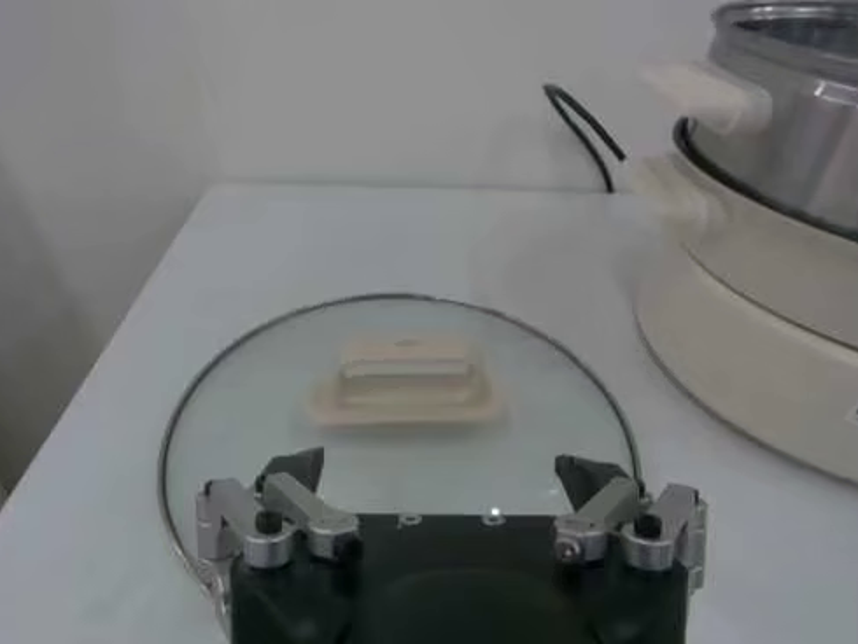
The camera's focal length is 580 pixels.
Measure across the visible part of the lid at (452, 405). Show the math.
True size ≈ 27.4 cm
Edge pixels: (170, 428), (607, 393)
Apparent size = √((607 - 170)² + (428 - 393)²) = 438 px
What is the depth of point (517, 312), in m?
0.455
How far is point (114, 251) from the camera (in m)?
0.661
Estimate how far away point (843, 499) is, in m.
0.324
